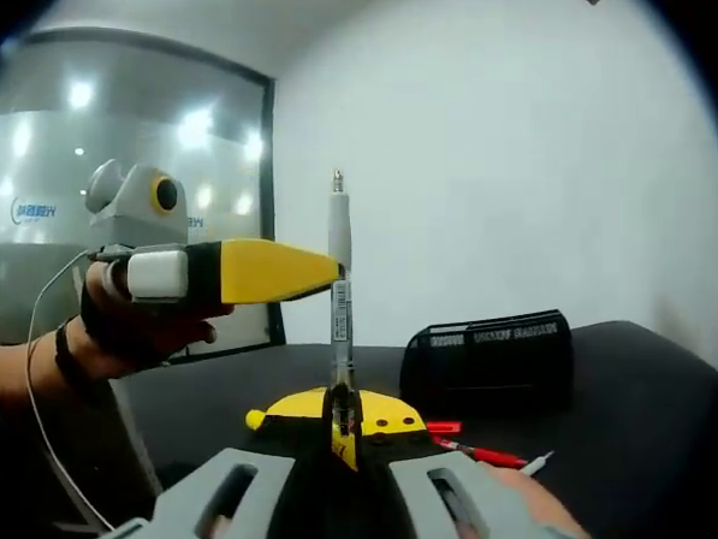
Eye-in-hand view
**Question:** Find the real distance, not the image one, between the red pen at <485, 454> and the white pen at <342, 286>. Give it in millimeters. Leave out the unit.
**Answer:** 199

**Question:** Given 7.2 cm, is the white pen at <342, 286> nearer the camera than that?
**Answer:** no

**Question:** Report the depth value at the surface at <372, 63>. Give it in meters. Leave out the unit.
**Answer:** 0.810

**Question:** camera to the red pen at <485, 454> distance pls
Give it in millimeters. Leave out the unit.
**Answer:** 159

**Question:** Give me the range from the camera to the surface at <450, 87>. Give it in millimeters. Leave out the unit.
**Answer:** 637

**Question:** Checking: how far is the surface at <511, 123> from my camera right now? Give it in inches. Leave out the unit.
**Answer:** 21.2

